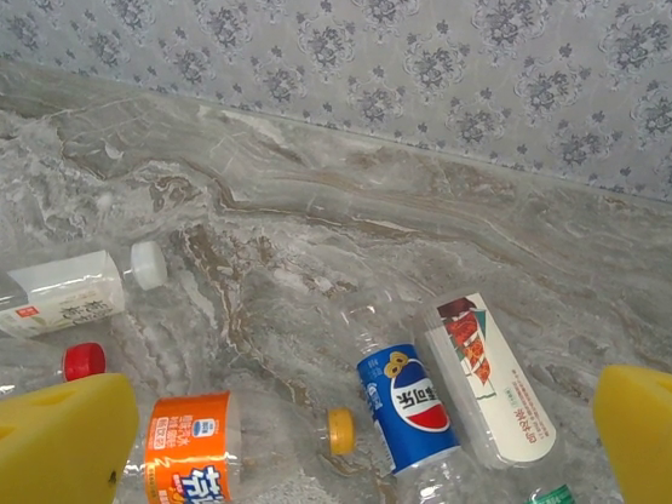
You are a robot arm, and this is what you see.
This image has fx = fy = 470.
Suppose the image were accidentally flipped horizontally. Would the orange-label bottle at [187, 470] then show up to the right or left of the plastic bottle at [10, 367]?

Left.

If we keep only the pixel columns to the left of the plastic bottle at [10, 367]'s center, is the orange-label bottle at [187, 470]'s center kept?

No.

